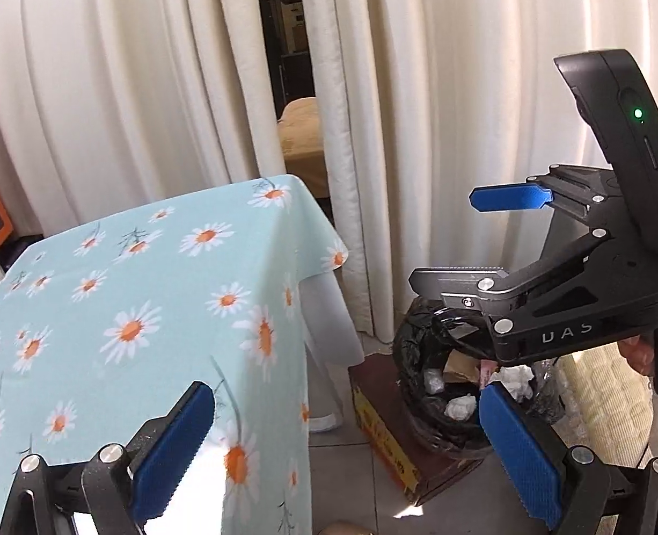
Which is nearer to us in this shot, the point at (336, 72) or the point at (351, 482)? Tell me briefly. The point at (336, 72) is closer to the camera.
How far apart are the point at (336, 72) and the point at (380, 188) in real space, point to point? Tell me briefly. It comes to 28.8 cm.
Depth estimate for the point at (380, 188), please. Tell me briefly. Maybe 75.1 cm.
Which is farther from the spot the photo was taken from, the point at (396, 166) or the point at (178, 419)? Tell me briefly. That would be the point at (396, 166).
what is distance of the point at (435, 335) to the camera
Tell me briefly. That's 55.3 cm.
